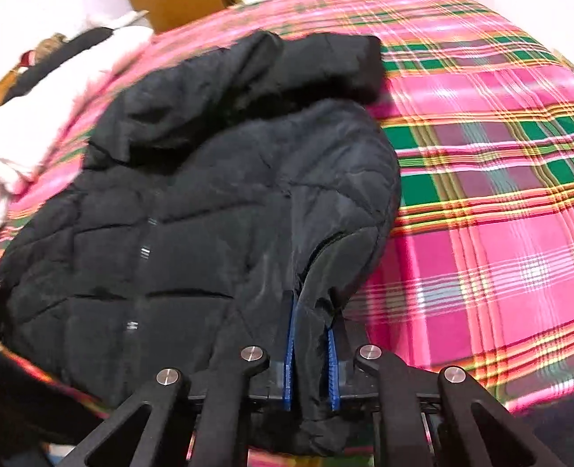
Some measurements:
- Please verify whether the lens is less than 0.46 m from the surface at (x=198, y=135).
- Yes.
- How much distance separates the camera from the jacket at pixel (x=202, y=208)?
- The range from the camera to the jacket at pixel (x=202, y=208) is 0.258 m.
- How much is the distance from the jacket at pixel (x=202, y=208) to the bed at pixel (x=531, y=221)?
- The direct distance between the jacket at pixel (x=202, y=208) and the bed at pixel (x=531, y=221) works out to 0.322 m.
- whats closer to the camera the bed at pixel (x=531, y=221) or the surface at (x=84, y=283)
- Checking the bed at pixel (x=531, y=221) against the surface at (x=84, y=283), the one with less depth is the bed at pixel (x=531, y=221).
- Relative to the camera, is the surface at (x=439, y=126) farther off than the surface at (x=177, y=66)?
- No.
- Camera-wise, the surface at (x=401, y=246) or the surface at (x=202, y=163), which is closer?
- Of the surface at (x=401, y=246) and the surface at (x=202, y=163), the shallower in depth is the surface at (x=401, y=246).
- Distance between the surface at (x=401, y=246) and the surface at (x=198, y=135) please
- A straight line from the surface at (x=401, y=246) to the surface at (x=198, y=135) would be 0.268 m long.
